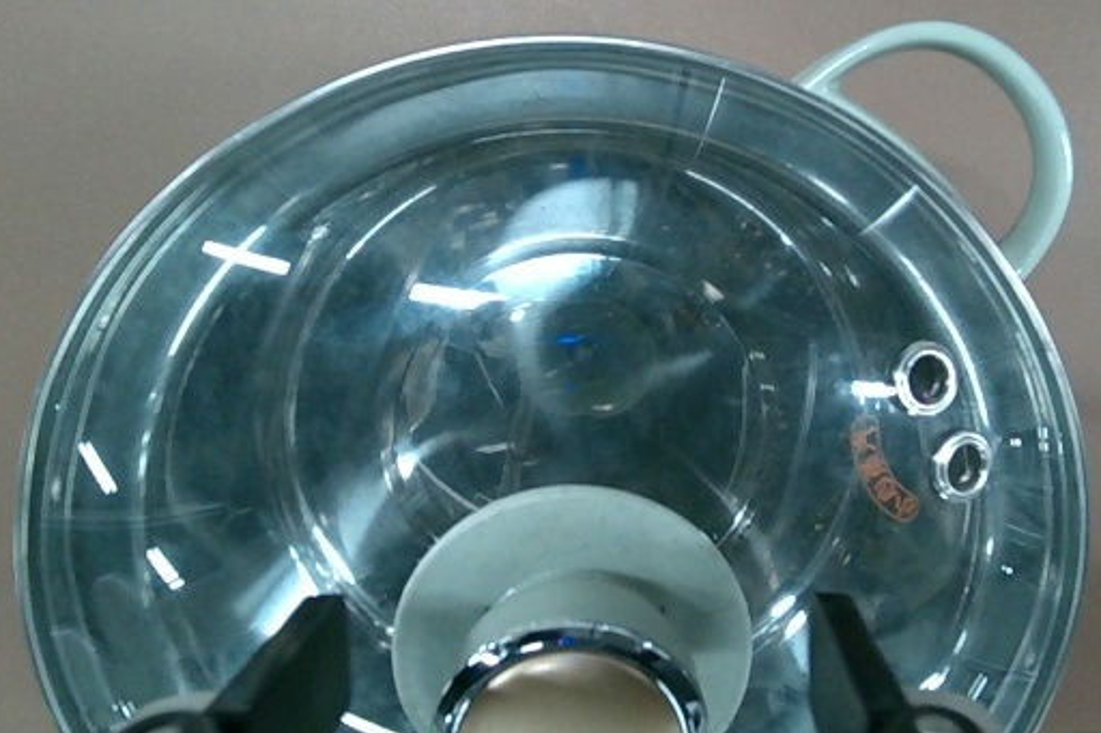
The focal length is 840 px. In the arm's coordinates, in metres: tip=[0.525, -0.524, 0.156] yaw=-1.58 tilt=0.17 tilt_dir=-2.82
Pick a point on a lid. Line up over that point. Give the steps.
Lid: at (489, 271)
Going straight down, the gripper lands at: (580, 616)
Gap right in the image ≈ -0.019 m
Gap up in the image ≈ 0.061 m
Image right, in the arm's axes = (cos(yaw), sin(yaw)) = (cos(-1.58), sin(-1.58)) = (-0.009, -1.000)
Image up, in the arm's axes = (-sin(yaw), cos(yaw)) = (1.000, -0.009)
Move = gap right * image right + gap up * image up = -0.019 * (-0.009, -1.000) + 0.061 * (1.000, -0.009) = (0.061, 0.018) m
Target = tip + move = (0.525, -0.524) + (0.061, 0.018) = (0.586, -0.506) m
Distance to move = sqrt(0.061^2 + 0.018^2) = 0.064 m
Already lined up (within 0.02 m)? 0.064 >= 0.02, so no
